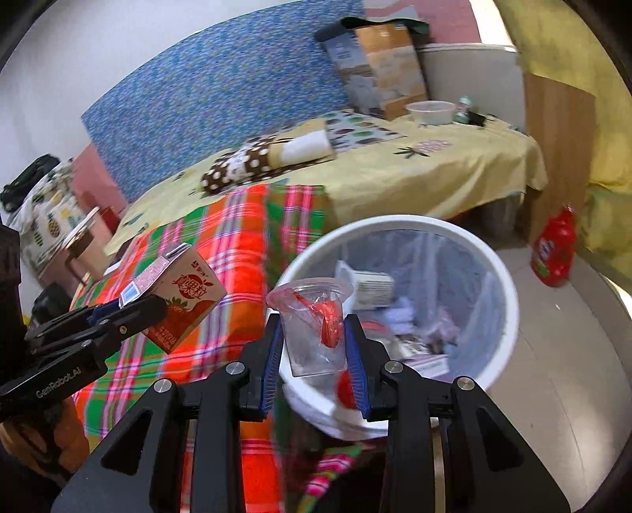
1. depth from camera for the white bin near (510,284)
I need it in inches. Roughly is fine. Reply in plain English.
The camera is separated from the white bin near (510,284) by 7 inches.
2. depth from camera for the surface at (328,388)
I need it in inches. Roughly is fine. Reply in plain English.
The camera is separated from the surface at (328,388) by 7 inches.
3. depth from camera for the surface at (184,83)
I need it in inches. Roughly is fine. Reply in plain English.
The camera is separated from the surface at (184,83) by 39 inches.
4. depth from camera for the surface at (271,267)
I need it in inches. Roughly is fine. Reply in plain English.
The camera is separated from the surface at (271,267) by 13 inches.
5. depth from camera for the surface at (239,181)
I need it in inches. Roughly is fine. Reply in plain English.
The camera is separated from the surface at (239,181) by 31 inches.
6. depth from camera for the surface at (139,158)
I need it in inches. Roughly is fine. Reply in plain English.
The camera is separated from the surface at (139,158) by 47 inches.
